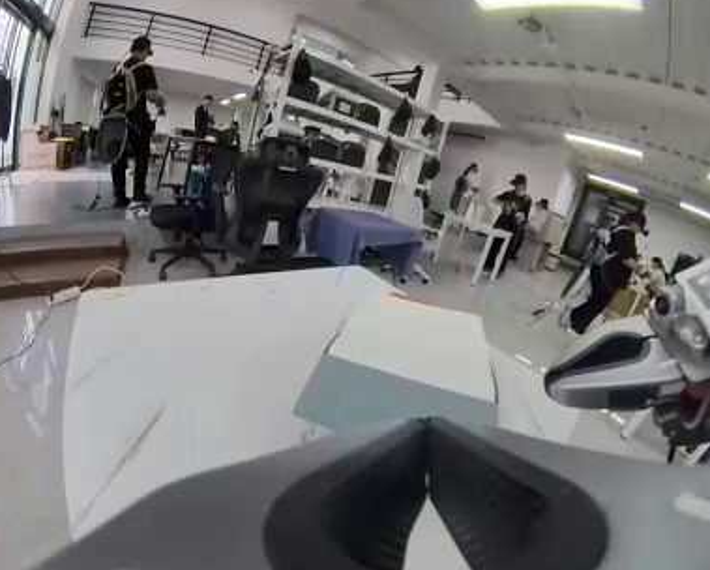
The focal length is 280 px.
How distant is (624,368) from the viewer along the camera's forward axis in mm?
146

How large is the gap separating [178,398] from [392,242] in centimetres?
196.4

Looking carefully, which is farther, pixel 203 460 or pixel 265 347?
pixel 265 347

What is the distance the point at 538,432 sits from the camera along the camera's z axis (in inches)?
13.47

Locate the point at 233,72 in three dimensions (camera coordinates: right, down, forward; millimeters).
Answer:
(-3371, -5410, 6251)

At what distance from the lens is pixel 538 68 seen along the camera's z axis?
2.439m

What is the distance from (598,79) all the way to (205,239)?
14.460 feet

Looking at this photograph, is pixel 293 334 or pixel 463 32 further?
pixel 463 32

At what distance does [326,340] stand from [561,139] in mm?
5972

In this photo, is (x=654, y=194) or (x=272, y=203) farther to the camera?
(x=654, y=194)

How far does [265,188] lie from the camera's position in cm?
158.5

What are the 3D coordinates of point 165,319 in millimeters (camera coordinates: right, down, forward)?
(-325, 58, 456)

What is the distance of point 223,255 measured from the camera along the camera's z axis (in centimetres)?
261.0

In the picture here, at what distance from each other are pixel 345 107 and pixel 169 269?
2.031m

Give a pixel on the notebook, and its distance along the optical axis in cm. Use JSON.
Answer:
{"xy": [413, 355], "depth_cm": 34.8}

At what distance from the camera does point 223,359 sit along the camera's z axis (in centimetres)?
40.6

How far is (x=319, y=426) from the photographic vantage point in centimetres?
32.8

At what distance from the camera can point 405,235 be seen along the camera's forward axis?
2233 millimetres
